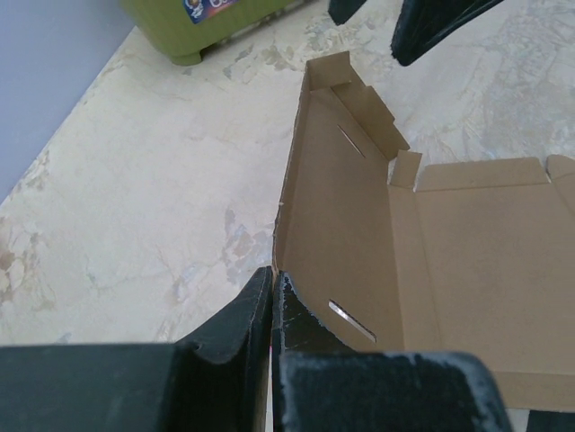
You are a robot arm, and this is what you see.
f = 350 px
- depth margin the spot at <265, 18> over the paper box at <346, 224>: 30.8 centimeters
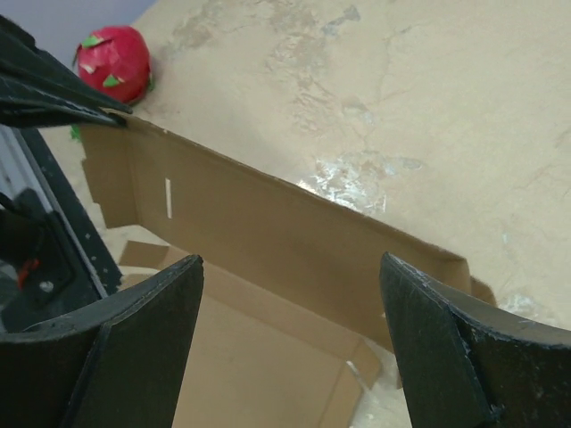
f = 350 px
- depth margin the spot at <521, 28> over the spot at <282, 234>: 13.0 centimeters
